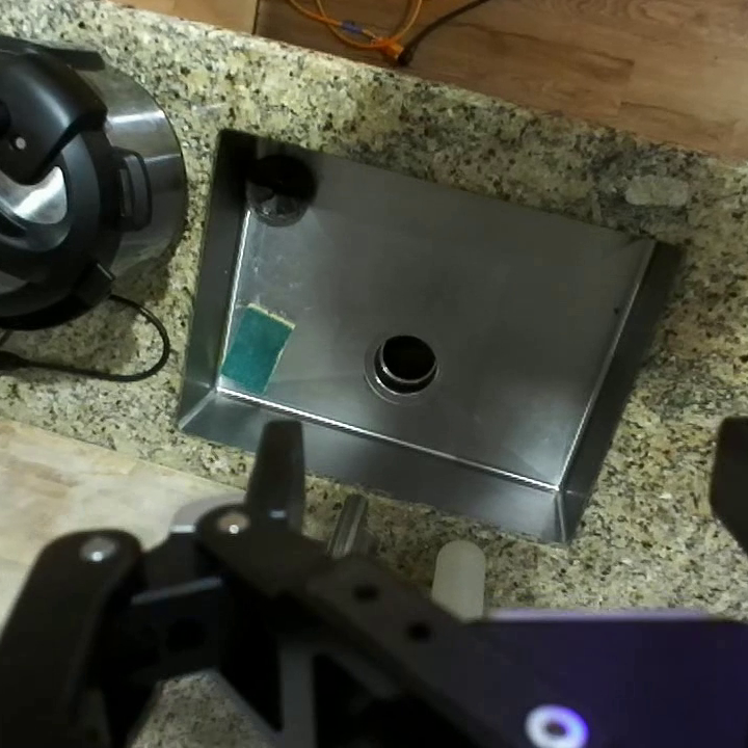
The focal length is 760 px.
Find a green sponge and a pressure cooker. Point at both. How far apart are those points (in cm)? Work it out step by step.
Green sponge: pixel (264, 330), depth ≈ 104.4 cm
Pressure cooker: pixel (23, 180), depth ≈ 62.3 cm
Difference in the image plane ≈ 16.9 cm
Depth difference = 104.4 - 62.3 = 42.1 cm
Straight-line distance = √(difference in the image plane² + depth difference²) = √(16.9² + 42.1²) = 45.4 cm
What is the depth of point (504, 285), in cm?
97.8
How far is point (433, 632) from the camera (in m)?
0.09
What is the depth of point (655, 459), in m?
0.86
